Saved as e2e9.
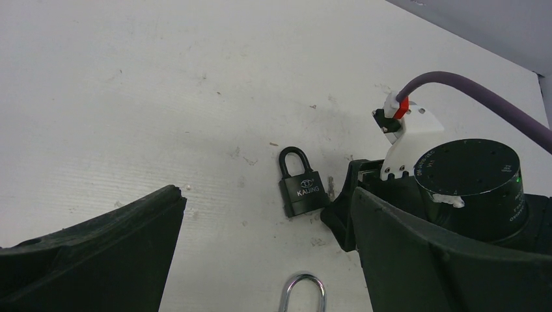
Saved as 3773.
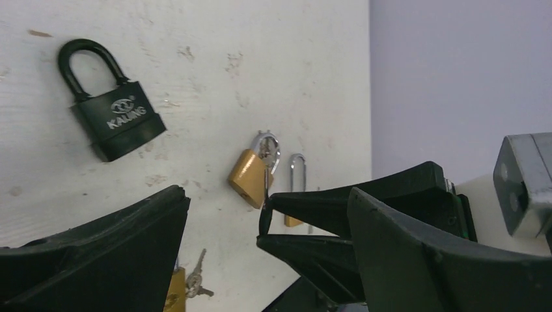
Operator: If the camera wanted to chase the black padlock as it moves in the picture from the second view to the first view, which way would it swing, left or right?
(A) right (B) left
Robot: A
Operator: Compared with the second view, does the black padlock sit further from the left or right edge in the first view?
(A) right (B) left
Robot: B
